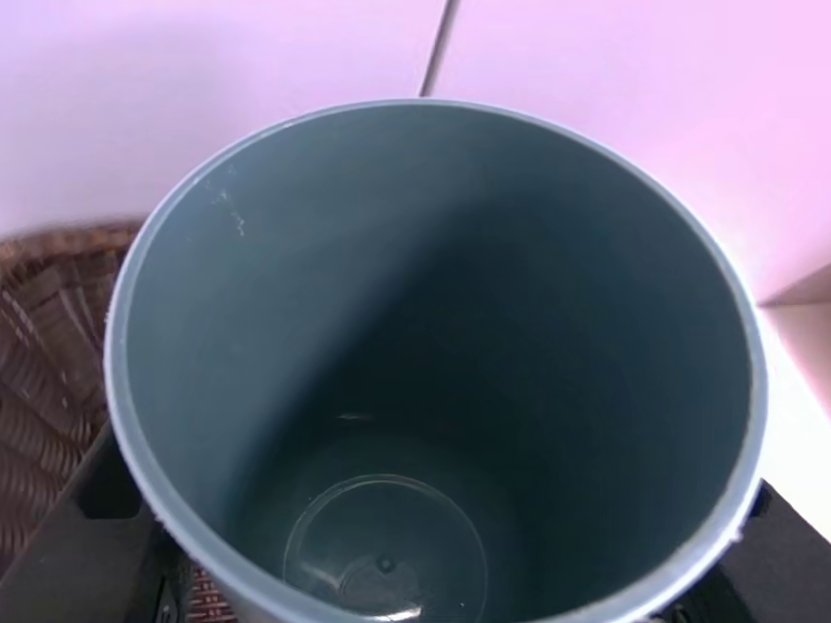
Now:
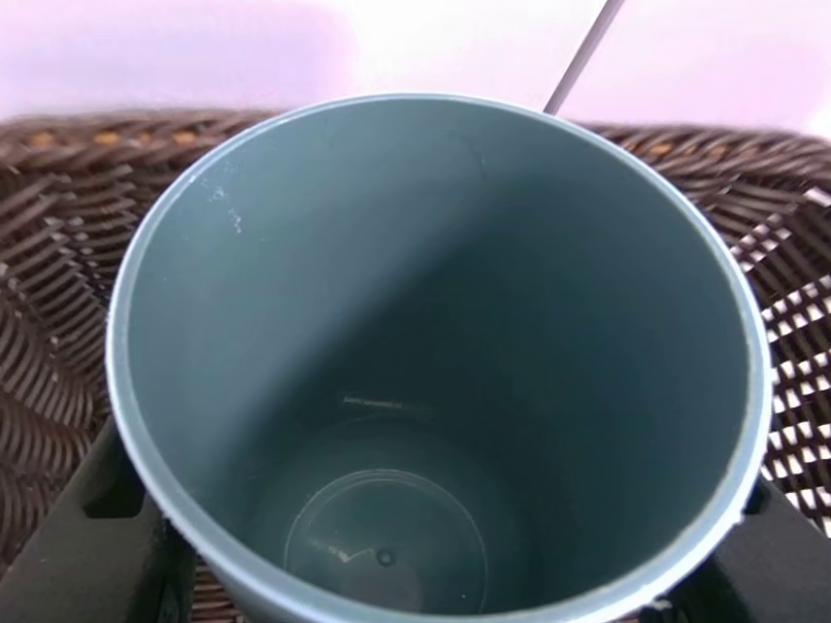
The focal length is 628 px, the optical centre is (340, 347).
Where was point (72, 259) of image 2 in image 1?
[76, 316]
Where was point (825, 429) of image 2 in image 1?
hidden
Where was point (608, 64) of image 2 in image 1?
hidden
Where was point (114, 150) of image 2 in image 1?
[105, 243]
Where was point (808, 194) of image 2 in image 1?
hidden
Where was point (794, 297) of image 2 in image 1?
hidden
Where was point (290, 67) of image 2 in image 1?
hidden
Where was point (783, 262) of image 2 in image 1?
hidden
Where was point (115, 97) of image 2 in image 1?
[104, 209]
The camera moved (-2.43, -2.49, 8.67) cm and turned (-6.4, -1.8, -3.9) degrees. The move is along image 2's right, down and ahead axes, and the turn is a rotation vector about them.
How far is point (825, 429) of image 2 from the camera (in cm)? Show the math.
Match in image 1: hidden, so can't triangulate
Depth by eye ~ 21.2 cm
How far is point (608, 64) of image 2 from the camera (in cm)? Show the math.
Match in image 1: hidden, so can't triangulate
Depth by eye ~ 17.6 cm
